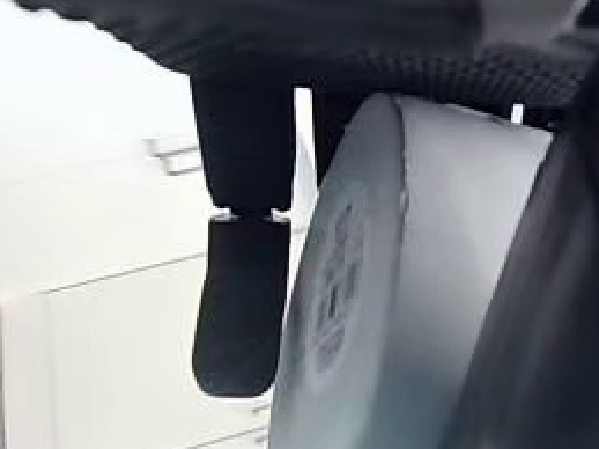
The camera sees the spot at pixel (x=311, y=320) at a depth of 4.5 inches.
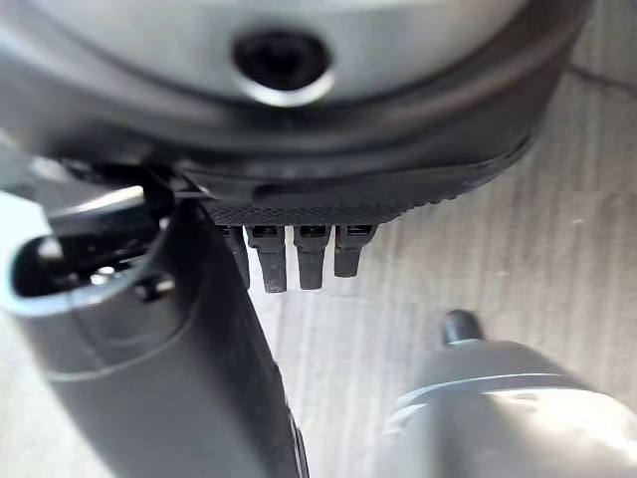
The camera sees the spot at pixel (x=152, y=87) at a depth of 1.7 inches.
